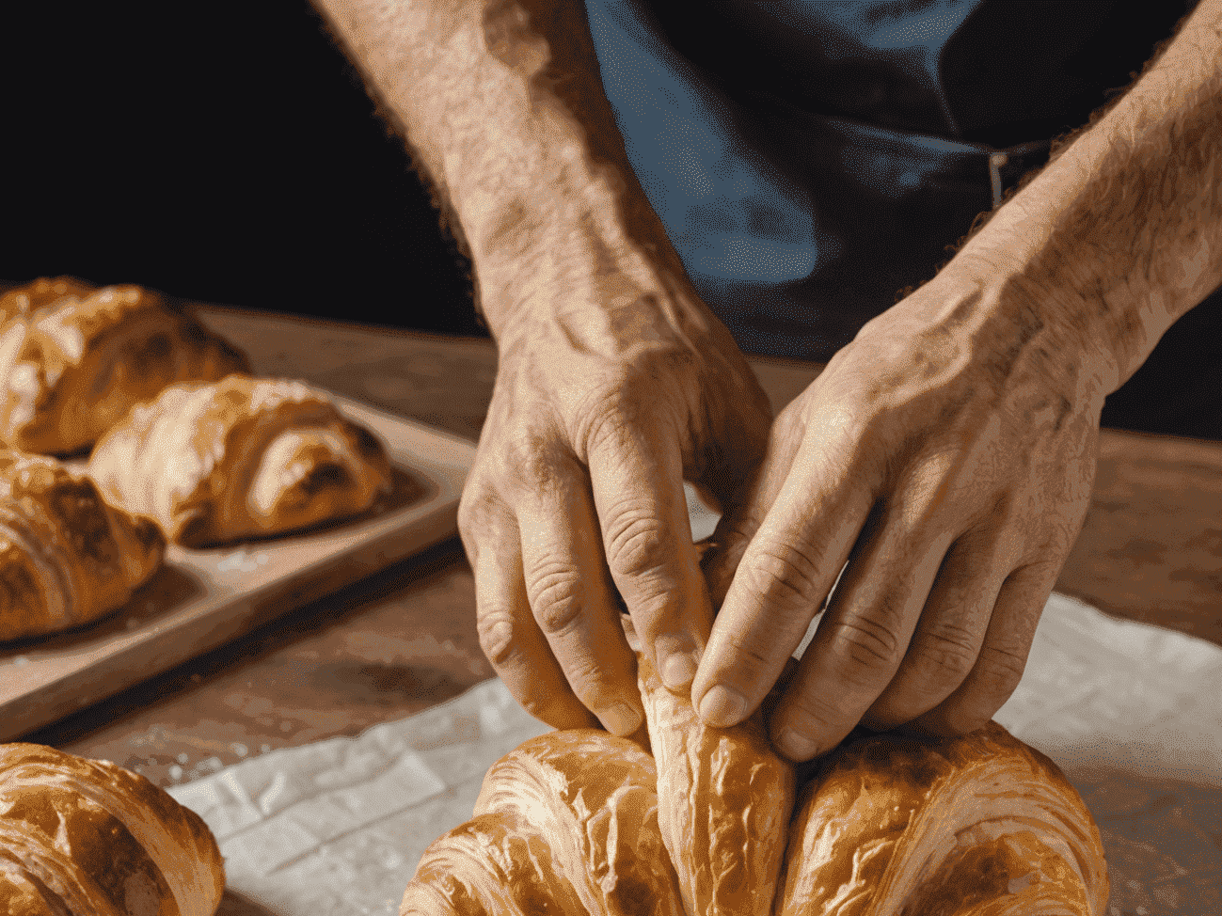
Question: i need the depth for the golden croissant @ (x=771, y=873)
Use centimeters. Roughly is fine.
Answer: ~57 cm

